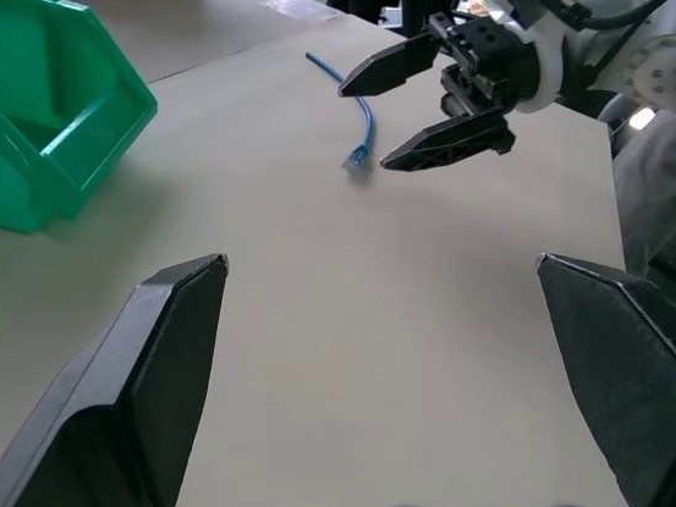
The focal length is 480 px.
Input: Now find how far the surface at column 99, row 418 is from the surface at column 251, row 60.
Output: 0.443 metres.
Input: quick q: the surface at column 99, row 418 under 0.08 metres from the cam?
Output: Yes.
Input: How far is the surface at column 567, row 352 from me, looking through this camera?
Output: 0.092 metres.
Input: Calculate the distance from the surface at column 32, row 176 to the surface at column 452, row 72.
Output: 0.247 metres.
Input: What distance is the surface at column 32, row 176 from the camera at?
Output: 0.204 metres.
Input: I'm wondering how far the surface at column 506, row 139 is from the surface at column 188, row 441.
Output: 0.266 metres.
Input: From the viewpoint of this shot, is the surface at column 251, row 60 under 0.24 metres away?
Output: No.
